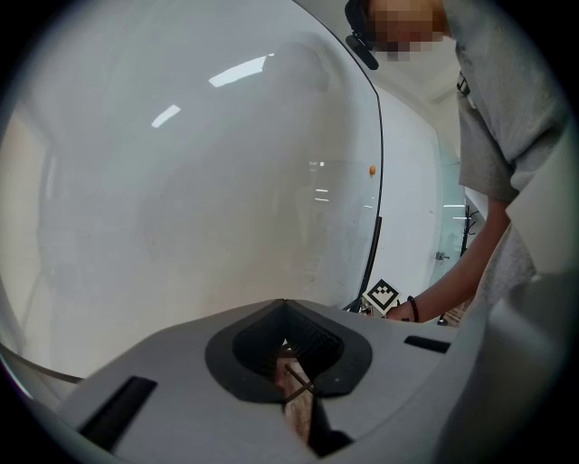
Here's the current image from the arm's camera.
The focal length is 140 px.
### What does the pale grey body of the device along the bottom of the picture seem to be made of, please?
It seems to be made of plastic.

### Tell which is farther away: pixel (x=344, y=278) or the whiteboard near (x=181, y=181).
Pixel (x=344, y=278)

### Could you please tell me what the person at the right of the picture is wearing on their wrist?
A dark bracelet or band

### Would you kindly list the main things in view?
Whiteboard, person, black-and-white marker tag, grey gripper

